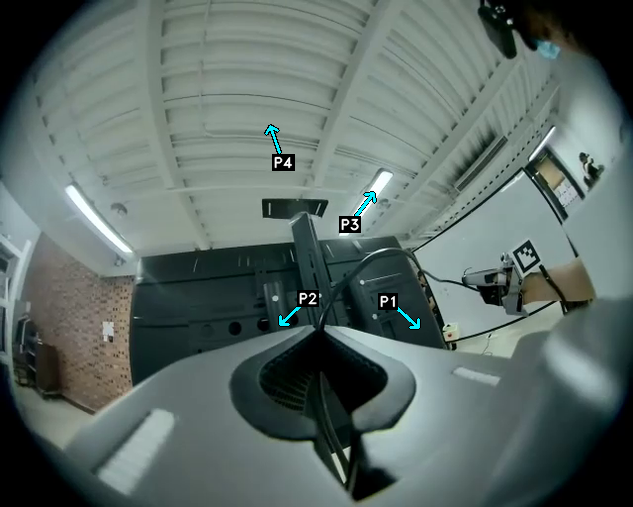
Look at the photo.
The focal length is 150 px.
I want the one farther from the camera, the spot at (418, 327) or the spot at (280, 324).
The spot at (418, 327).
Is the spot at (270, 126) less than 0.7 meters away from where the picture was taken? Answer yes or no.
No.
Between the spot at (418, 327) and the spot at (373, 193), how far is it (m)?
1.466 meters.
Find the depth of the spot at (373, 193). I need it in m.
1.559 meters.
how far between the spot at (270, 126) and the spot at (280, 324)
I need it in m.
1.512 meters.
